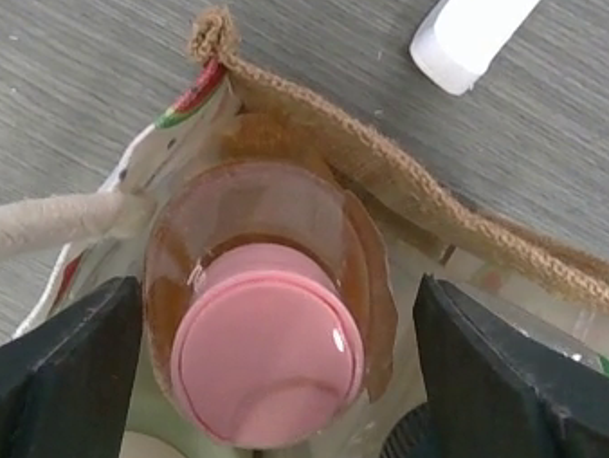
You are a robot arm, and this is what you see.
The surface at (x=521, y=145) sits 316 millimetres from the camera.
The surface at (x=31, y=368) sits 94 millimetres from the camera.
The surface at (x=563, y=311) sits 201 millimetres from the camera.
